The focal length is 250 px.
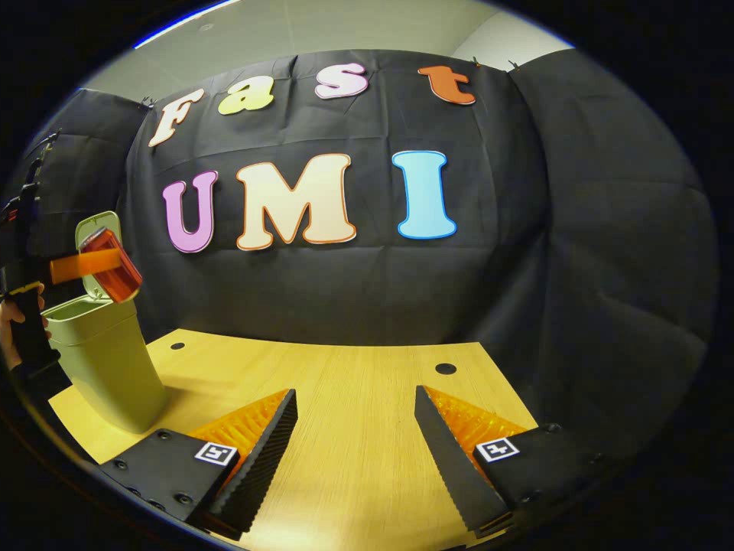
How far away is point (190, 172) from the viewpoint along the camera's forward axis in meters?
0.636

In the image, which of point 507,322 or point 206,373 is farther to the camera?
point 507,322

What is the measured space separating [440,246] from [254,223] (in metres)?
0.562

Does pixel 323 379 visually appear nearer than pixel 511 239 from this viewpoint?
Yes

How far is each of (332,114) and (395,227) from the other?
495 millimetres

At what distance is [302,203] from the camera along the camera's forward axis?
0.670 m

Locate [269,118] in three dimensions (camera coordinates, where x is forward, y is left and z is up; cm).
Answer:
(62.6, 32.6, 62.3)

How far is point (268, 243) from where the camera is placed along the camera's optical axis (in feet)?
2.257

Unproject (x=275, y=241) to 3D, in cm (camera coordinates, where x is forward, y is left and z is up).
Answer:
(68.7, 27.2, 11.7)

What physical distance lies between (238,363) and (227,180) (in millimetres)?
654

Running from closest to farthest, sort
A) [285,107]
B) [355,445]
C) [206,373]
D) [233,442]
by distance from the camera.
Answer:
[233,442] → [355,445] → [206,373] → [285,107]

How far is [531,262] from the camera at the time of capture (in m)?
0.690

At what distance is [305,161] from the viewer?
2.154 feet

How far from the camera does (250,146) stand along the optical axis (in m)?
0.637

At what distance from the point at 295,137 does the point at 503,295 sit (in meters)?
0.891

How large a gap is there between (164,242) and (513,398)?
4.013 ft

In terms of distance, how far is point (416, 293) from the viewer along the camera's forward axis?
702 millimetres

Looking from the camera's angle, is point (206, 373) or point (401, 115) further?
point (401, 115)

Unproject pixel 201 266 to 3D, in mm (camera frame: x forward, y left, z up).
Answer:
(697, 566, 39)

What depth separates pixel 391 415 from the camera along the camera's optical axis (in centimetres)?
41.4

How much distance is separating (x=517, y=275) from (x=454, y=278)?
0.240 metres

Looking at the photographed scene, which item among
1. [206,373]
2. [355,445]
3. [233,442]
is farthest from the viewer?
[206,373]

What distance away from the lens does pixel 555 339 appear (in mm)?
648
